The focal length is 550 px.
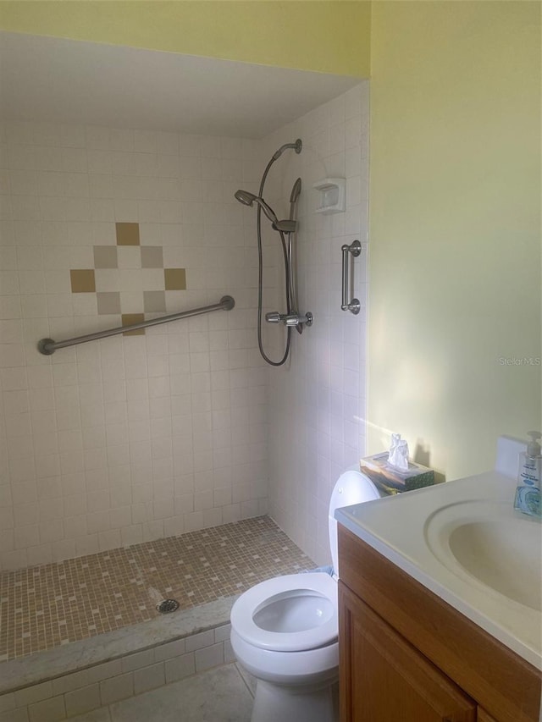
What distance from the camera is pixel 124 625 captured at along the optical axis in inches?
82.3

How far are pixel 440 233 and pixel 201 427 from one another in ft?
5.33

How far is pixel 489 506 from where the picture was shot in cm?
127

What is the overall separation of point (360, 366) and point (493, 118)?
95 centimetres

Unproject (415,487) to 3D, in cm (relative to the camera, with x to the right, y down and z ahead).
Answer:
(43, 38, 163)

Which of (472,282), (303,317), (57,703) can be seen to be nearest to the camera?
(472,282)

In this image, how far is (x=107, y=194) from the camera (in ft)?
8.11

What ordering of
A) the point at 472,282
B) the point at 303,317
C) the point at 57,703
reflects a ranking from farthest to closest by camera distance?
1. the point at 303,317
2. the point at 57,703
3. the point at 472,282

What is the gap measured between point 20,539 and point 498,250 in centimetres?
231

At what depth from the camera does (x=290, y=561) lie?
99.0 inches

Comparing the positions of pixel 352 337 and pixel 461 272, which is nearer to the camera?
pixel 461 272

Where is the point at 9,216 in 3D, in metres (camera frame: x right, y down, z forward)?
(-1.10, -0.61, 2.32)

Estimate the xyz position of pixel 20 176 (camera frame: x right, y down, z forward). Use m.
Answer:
(-1.05, -0.78, 2.32)

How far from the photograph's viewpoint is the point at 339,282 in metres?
2.16

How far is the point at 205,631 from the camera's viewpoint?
6.74 feet

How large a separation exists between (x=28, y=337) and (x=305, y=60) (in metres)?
1.59

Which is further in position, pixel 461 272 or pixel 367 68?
pixel 367 68

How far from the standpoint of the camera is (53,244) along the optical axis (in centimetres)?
240

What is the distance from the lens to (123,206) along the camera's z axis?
2502mm

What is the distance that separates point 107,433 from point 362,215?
5.05 feet

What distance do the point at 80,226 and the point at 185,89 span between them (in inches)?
32.0

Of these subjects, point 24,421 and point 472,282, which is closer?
point 472,282

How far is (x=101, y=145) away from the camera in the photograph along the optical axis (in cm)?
243
